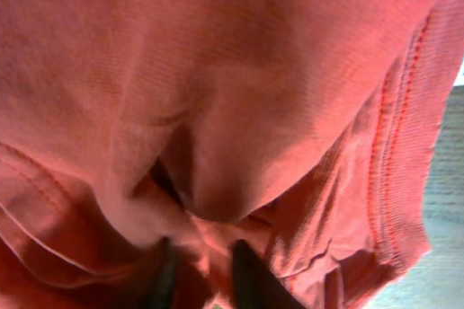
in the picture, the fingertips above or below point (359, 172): below
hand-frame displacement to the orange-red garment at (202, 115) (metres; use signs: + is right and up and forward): (0.001, 0.045, 0.007)
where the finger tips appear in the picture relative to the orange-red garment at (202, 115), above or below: below
